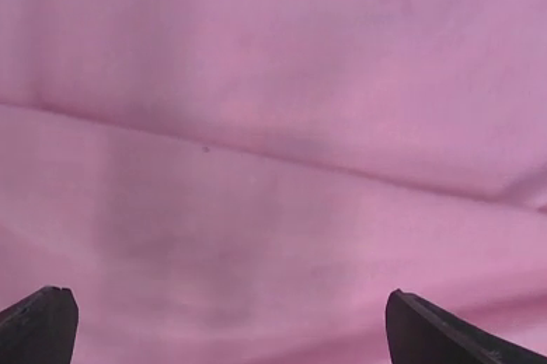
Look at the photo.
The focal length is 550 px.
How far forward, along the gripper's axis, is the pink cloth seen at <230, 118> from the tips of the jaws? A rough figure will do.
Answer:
Something like 8 centimetres.
